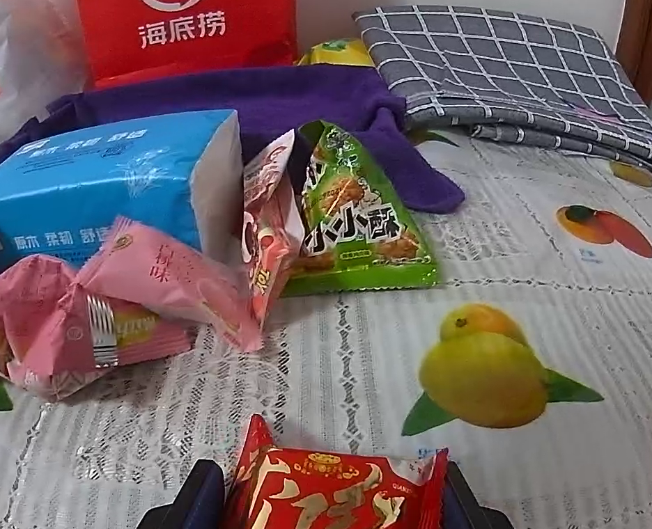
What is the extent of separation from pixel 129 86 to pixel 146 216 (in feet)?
1.06

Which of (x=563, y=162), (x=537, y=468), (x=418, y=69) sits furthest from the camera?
(x=418, y=69)

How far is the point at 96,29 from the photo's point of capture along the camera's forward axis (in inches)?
14.55

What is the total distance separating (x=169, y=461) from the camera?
0.12 meters

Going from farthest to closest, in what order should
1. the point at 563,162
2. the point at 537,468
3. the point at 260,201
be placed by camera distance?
the point at 563,162
the point at 260,201
the point at 537,468

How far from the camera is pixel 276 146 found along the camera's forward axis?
0.24 metres

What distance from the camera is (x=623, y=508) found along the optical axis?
10.3cm

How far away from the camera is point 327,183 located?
0.617ft

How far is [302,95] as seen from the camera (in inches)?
15.89

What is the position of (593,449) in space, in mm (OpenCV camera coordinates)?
(99, 62, 123)

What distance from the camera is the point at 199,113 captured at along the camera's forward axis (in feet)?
0.72

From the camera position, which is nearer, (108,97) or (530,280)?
(530,280)

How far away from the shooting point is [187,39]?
1.279 ft

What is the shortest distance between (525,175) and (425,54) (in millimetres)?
184

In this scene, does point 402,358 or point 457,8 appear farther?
point 457,8

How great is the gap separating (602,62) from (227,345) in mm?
562

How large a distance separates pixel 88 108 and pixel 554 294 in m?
0.47

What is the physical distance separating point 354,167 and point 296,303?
64mm

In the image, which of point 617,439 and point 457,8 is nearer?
point 617,439

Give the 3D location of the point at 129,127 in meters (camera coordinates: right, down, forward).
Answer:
(-0.104, -0.080, 0.209)

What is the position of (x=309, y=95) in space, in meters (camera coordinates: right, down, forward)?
(-0.016, -0.169, 0.402)

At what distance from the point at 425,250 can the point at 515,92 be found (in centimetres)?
29.3

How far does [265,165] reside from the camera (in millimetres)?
225
